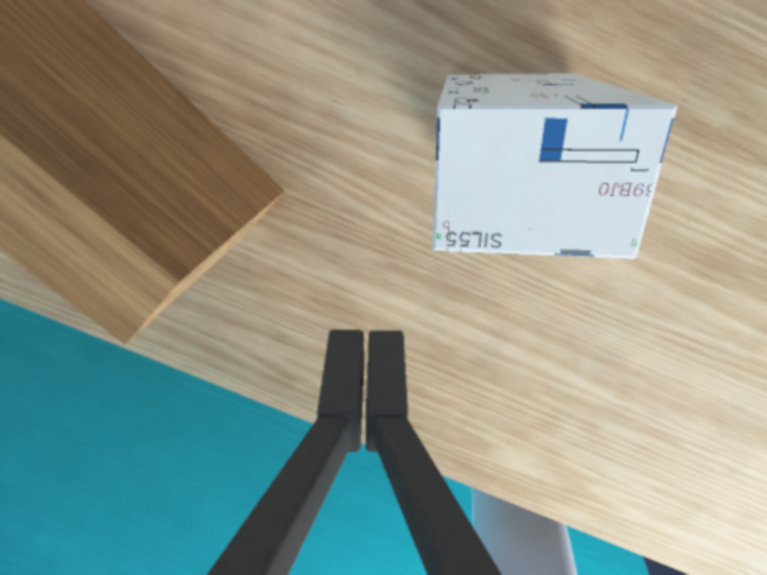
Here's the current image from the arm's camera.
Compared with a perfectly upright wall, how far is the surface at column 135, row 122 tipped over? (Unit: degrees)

0°

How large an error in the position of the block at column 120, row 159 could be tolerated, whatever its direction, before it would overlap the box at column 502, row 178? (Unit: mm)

83 millimetres

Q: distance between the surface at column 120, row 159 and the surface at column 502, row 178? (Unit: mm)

133 millimetres

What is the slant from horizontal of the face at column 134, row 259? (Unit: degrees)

0°

